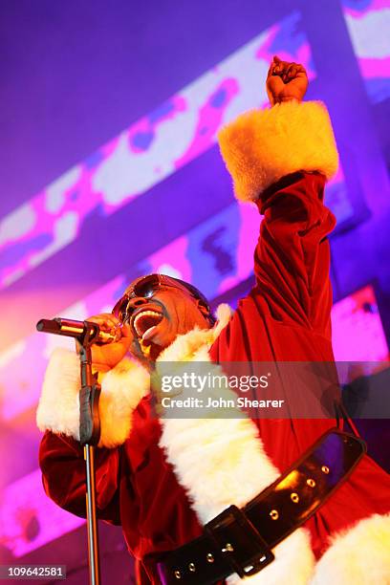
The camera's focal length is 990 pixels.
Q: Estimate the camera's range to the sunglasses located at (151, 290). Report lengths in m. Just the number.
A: 2.20
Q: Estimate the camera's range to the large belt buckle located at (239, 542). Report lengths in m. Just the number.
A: 1.70
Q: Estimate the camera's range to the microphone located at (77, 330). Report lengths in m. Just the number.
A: 1.74
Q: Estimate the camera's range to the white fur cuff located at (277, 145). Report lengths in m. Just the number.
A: 1.94
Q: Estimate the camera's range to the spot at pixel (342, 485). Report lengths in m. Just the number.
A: 1.74
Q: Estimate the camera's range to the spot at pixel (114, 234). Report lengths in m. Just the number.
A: 2.68
